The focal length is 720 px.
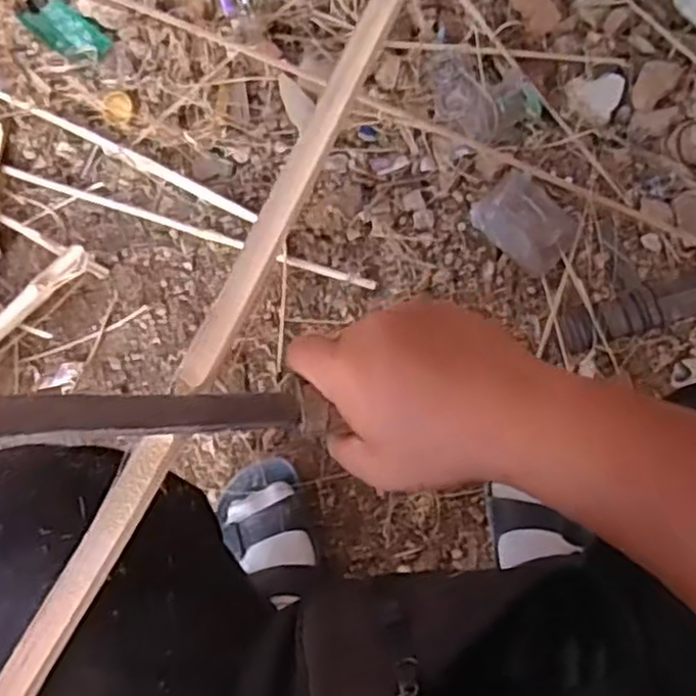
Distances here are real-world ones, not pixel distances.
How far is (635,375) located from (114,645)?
25.56 inches

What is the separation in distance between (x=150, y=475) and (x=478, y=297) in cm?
57.3

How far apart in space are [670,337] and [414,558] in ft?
1.283

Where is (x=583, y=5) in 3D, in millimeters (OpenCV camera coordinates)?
(316, -459, 939)

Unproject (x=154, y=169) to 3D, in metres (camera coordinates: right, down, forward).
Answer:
(-0.243, -0.226, 0.918)

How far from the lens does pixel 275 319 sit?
2.817 feet

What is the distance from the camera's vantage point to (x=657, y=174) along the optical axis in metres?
0.883

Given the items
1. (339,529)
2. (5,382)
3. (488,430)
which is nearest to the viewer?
(488,430)

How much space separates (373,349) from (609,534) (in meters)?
0.134

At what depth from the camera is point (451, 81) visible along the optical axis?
914mm

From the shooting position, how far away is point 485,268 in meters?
0.866

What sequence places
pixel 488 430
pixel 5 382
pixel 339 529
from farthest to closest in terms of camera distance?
1. pixel 5 382
2. pixel 339 529
3. pixel 488 430

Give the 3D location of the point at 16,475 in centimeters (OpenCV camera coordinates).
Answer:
(-17.1, 6.6, 38.4)

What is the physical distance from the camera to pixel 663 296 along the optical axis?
2.679ft

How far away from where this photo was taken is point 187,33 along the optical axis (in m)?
0.925

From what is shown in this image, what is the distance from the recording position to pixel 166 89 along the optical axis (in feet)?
3.045

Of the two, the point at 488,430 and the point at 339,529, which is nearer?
the point at 488,430

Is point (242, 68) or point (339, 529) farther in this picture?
point (242, 68)

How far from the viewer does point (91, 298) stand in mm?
882

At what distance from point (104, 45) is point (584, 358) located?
28.31 inches

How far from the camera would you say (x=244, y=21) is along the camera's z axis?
915mm

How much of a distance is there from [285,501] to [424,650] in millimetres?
413
